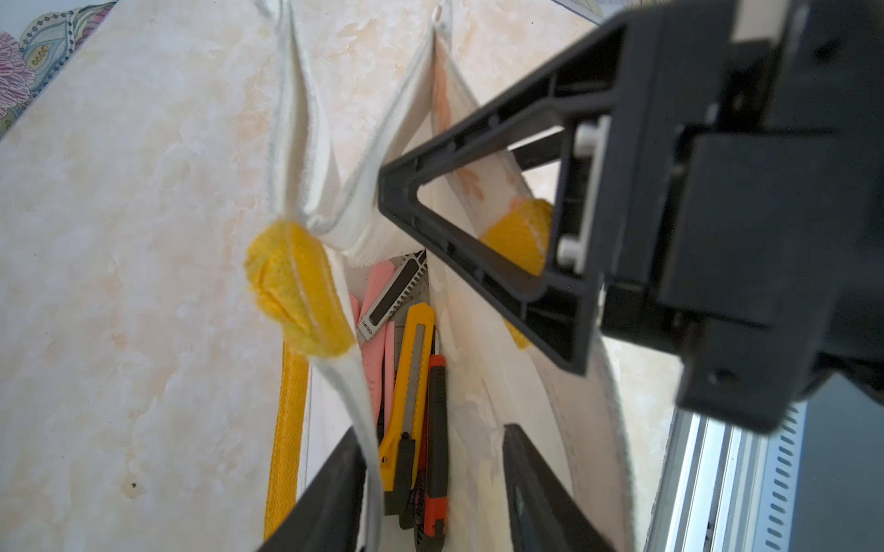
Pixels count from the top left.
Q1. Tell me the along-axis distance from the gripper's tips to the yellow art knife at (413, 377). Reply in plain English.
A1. I'd say 0.135 meters.

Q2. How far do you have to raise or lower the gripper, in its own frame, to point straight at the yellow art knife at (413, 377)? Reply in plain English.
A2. Go 0.109 meters down.

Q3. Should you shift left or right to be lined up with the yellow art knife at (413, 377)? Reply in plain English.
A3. Left, I think.

